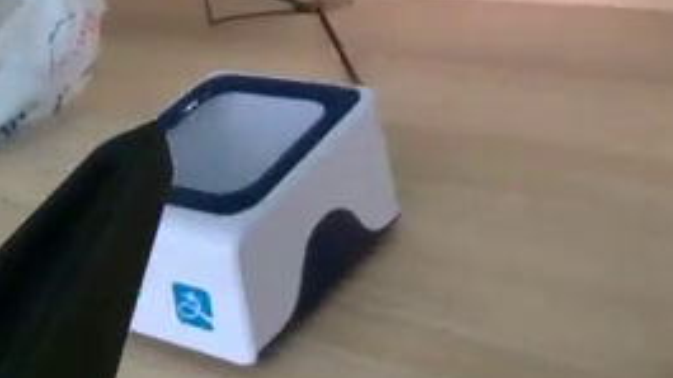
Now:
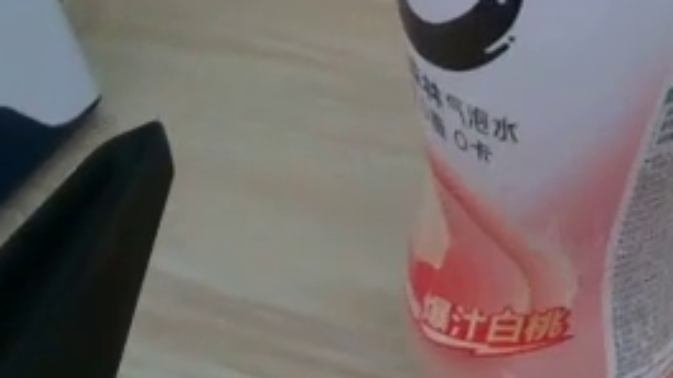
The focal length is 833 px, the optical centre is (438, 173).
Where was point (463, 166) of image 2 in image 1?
out of view
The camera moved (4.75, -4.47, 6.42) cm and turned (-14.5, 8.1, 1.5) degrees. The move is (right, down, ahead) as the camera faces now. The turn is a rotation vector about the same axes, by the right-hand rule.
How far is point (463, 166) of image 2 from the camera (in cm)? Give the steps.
Match in image 1: out of view, so can't triangulate
Depth by eye: about 13.2 cm
